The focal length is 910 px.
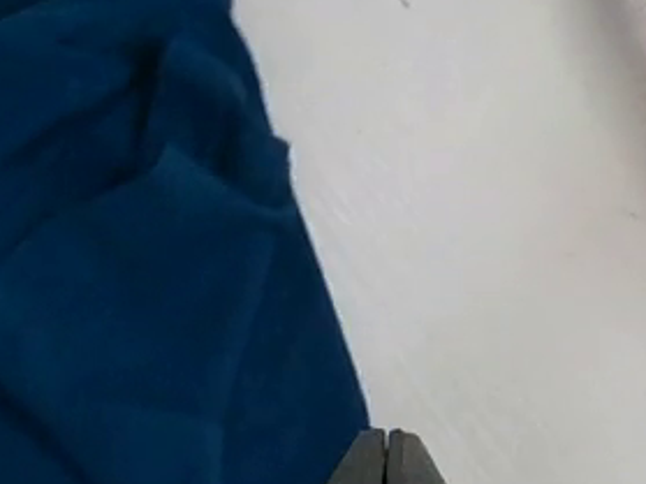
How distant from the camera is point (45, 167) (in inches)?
12.09

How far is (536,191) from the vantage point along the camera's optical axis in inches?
17.47

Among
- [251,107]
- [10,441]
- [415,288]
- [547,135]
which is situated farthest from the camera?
[547,135]

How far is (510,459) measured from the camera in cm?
39.7

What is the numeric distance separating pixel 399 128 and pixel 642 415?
0.634 feet

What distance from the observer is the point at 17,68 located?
1.001ft

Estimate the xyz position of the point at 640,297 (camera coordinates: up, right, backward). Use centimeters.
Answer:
(-2.9, 16.7, -46.7)

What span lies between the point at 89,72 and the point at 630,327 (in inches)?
11.54

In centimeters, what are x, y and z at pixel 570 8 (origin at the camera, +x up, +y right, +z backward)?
(12.2, 13.1, -48.4)

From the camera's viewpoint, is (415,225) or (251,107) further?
(415,225)

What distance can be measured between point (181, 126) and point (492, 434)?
0.619 feet

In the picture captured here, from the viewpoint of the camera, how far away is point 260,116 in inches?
13.51

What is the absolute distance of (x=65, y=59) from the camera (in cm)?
31.3

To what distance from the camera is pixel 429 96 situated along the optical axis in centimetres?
42.0

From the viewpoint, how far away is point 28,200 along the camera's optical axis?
0.301 meters

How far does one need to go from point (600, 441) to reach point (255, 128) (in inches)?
9.06

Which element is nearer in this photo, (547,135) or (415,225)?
(415,225)

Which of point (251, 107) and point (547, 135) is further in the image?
point (547, 135)

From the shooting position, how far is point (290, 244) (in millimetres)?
350

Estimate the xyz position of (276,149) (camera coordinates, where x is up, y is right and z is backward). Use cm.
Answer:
(3.3, -1.6, -34.0)

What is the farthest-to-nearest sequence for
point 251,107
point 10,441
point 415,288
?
point 415,288 > point 251,107 > point 10,441

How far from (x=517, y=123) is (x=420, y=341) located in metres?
0.128

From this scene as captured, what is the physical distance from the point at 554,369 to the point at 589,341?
0.094 ft
